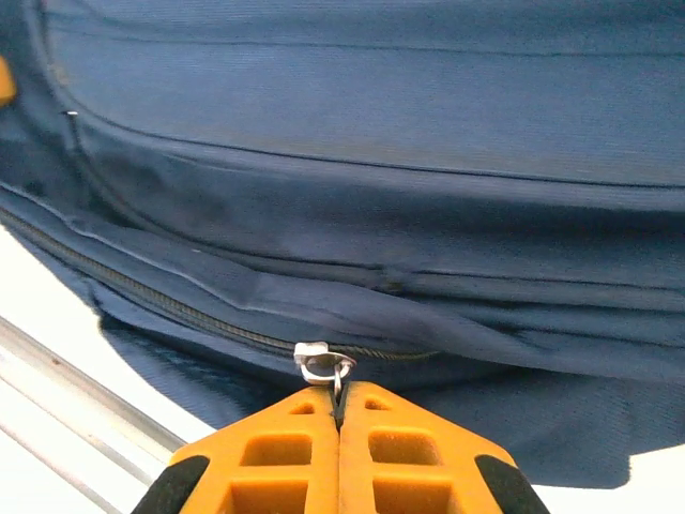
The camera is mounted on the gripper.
1. Estimate how far the spot at (167, 112) lies from the spot at (542, 259) in the physical scene. Answer in centimeters. Return JSON.
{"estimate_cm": 10.7}
2. Find the depth of the spot at (430, 146). Answer in centimeters. Return JSON.
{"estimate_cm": 9.4}
3. Give me the range from the camera to the spot at (383, 132). Answer in centimeters. Return JSON.
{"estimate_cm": 9.7}
4. What's the length of the vector from the spot at (125, 477) to the spot at (383, 132)? Answer in centimeters. Return JSON.
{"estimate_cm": 23.1}
5. How far away does the spot at (125, 477) sit from the point where this was shot? Answer in centimeters. Return JSON.
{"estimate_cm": 22.2}
6. Need depth of the spot at (339, 411) from the camera. Answer in centimeters. Return JSON.
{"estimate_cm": 7.8}
7. how far the spot at (430, 146) from the spot at (369, 82)
Answer in centimeters. Return JSON.
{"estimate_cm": 2.2}
